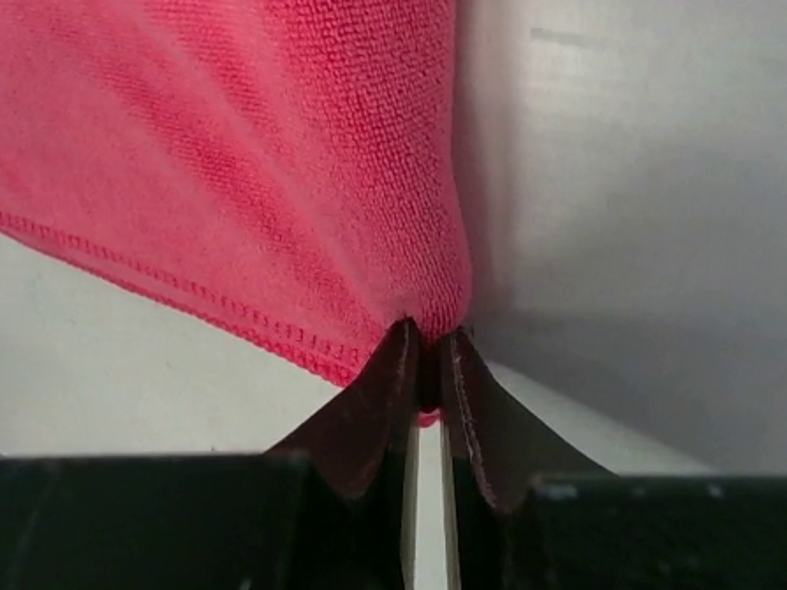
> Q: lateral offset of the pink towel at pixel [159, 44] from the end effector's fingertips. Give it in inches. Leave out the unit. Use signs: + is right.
-2.4
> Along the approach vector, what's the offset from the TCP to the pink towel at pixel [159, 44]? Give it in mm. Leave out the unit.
52
